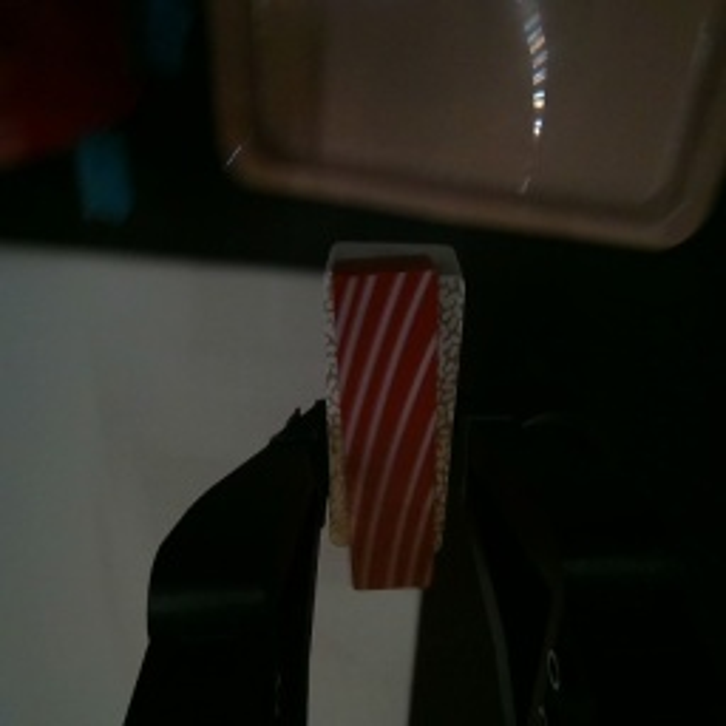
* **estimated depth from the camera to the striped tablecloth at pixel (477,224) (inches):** No striped tablecloth in this image.
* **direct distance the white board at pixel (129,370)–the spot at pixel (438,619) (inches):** 7.5
